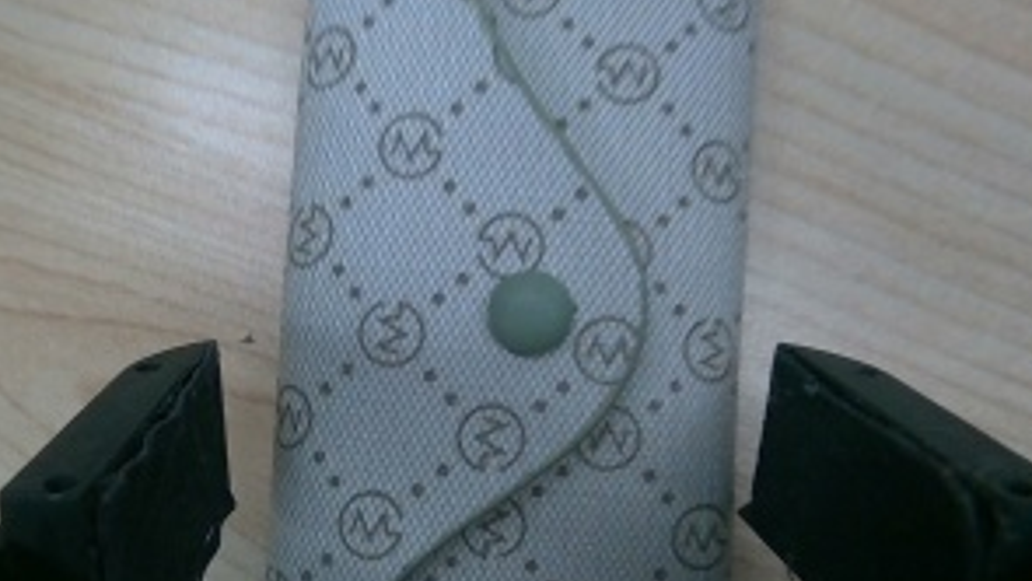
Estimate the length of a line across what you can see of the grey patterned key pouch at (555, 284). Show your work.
Real span ≈ 6.0 cm
Opposite edges: (288, 270), (739, 294)
Span in the image = √((739 − 288)² + (294 − 270)²) = 452 px
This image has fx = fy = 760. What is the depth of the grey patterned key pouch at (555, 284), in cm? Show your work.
Distance from the camera = focal length × real span / span in the image = 760 × 6.0 / 452 = 10.1 cm
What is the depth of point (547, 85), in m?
0.101
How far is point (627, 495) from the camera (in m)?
0.098
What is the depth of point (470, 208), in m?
0.096
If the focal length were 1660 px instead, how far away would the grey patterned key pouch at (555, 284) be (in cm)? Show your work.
Distance from the camera = focal length × real span / span in the image = 1660 × 6.0 / 452 = 22.0 cm
